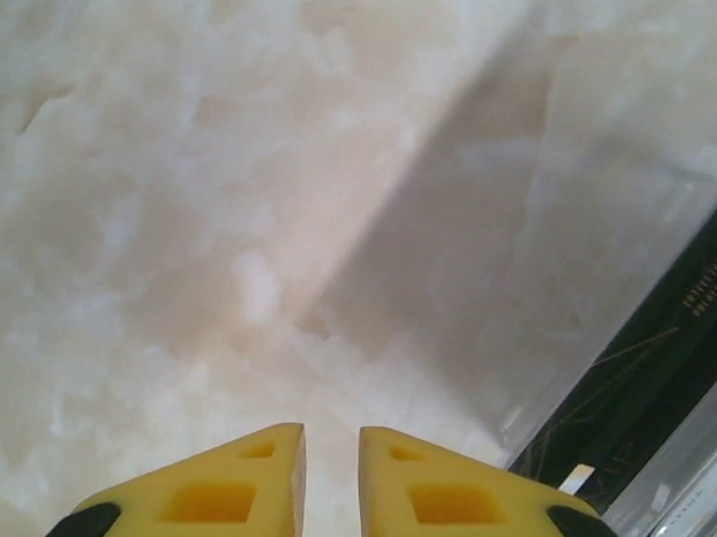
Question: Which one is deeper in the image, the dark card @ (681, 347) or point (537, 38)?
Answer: point (537, 38)

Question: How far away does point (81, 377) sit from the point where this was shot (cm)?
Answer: roughly 19.6 cm

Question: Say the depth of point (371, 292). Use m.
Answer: roughly 0.180 m

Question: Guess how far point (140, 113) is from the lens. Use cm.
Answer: roughly 18.1 cm

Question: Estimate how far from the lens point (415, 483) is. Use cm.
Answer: roughly 7.1 cm

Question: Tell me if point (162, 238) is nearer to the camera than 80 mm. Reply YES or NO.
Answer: NO

